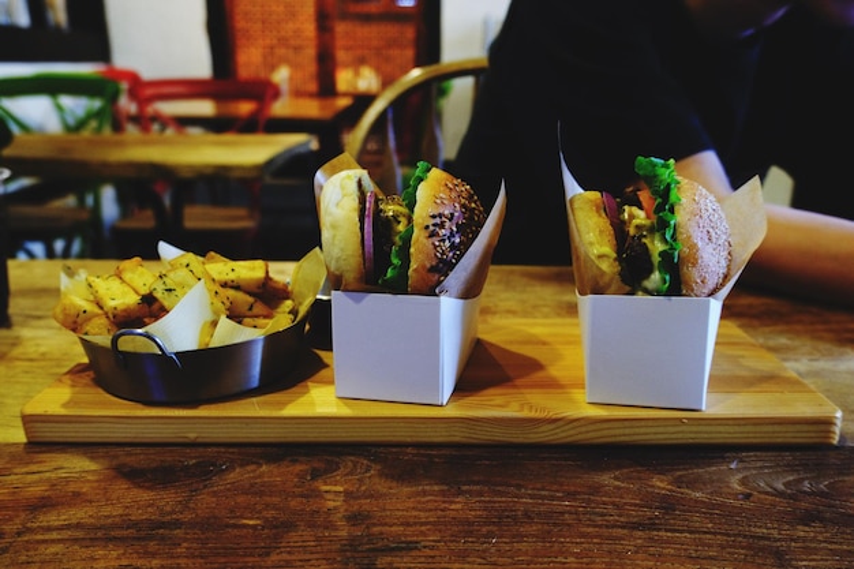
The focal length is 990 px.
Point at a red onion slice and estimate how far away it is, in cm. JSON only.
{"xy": [369, 236], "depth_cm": 59.3}
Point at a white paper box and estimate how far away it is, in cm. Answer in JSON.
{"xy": [401, 345], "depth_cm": 60.0}
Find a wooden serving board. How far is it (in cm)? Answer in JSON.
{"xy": [479, 408], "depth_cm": 61.0}
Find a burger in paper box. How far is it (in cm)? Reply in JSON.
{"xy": [656, 280], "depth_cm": 58.3}
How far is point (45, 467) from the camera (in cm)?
57.2
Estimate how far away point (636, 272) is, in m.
0.59
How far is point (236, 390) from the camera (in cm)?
62.2
